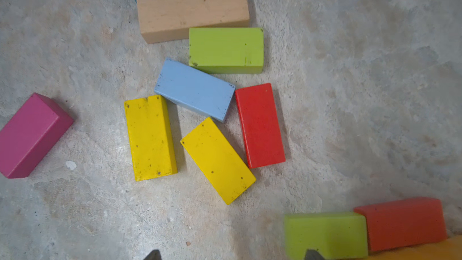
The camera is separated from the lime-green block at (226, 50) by 16 centimeters.
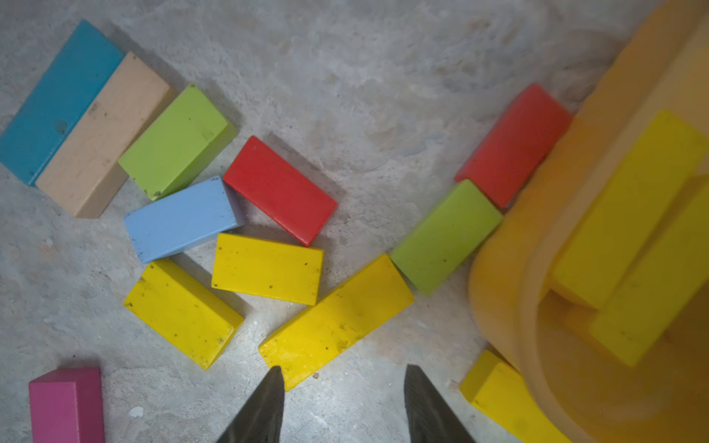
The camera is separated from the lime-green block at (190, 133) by 14 centimeters.
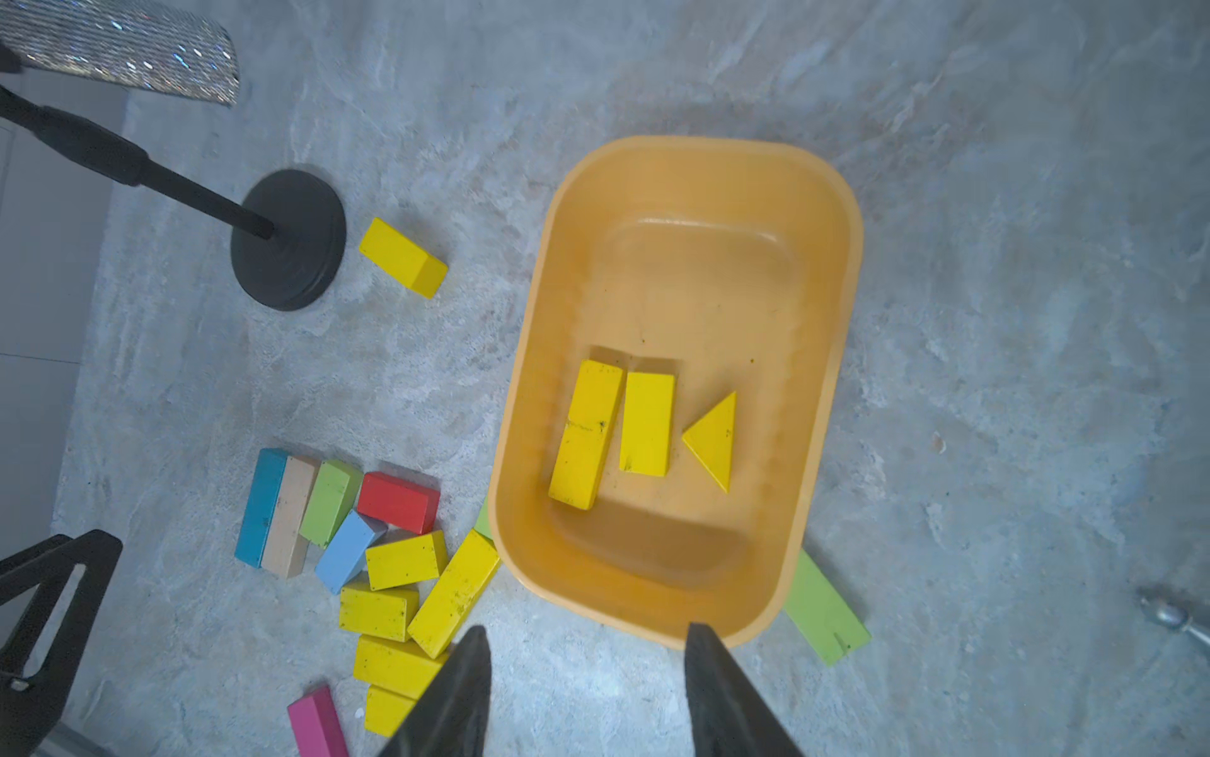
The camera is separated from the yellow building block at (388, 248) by 32 centimeters.
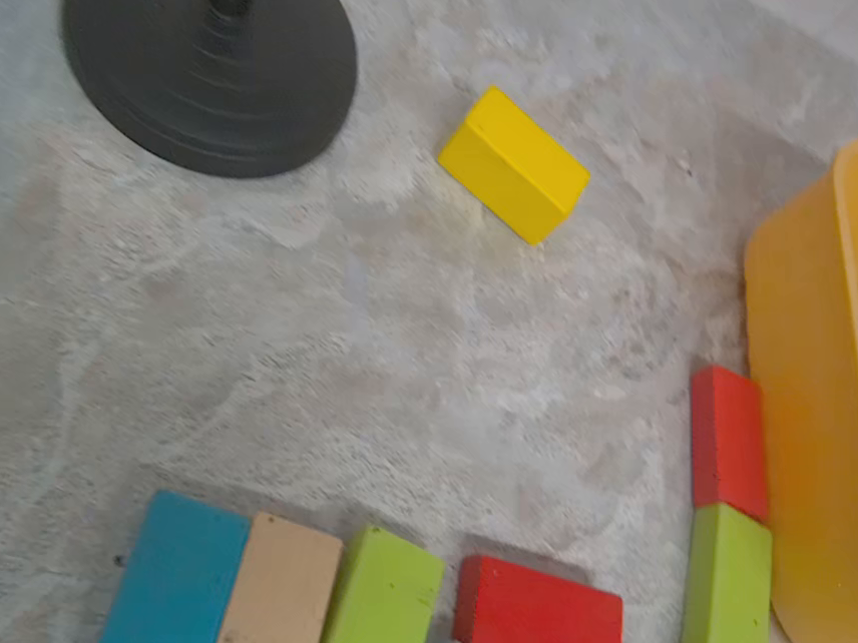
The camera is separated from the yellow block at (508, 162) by 27 centimeters.
